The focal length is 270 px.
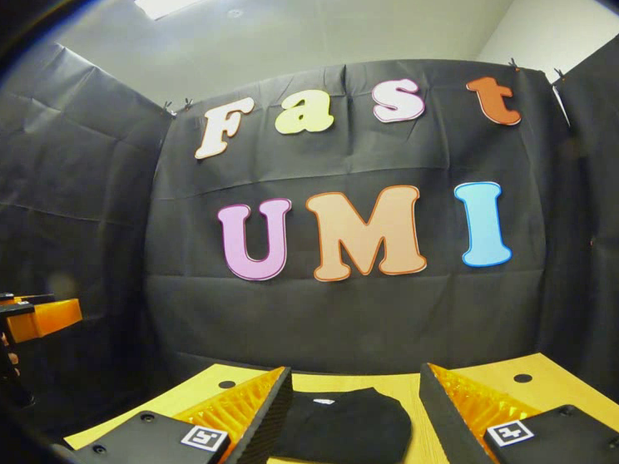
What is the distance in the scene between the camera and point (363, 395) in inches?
21.70

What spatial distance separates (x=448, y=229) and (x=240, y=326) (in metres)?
0.783

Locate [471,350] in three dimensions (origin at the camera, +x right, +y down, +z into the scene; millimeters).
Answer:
(492, 402, 659)

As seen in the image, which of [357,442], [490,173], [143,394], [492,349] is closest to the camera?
[357,442]

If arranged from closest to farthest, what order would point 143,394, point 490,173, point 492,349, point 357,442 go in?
point 357,442 → point 492,349 → point 490,173 → point 143,394

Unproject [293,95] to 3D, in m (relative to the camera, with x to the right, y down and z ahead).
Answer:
(-0.085, -0.636, 0.995)

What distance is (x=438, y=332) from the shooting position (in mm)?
704

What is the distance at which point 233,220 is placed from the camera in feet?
3.122

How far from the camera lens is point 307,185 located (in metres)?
0.912

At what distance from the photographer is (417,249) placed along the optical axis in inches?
30.41

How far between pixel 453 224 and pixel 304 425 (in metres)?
0.747

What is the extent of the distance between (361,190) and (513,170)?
0.537 meters

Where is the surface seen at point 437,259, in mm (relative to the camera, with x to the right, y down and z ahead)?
(379, 83, 750)

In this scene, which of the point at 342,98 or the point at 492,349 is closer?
the point at 492,349

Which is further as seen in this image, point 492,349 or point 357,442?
point 492,349

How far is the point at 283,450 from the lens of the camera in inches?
13.47

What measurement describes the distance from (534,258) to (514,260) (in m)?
0.081

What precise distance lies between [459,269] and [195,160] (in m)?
1.104

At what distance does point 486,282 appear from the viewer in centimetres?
69.1

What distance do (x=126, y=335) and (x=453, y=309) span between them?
4.186 ft

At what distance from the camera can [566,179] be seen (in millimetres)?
646

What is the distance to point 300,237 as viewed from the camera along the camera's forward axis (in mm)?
883

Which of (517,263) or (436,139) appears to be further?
(436,139)
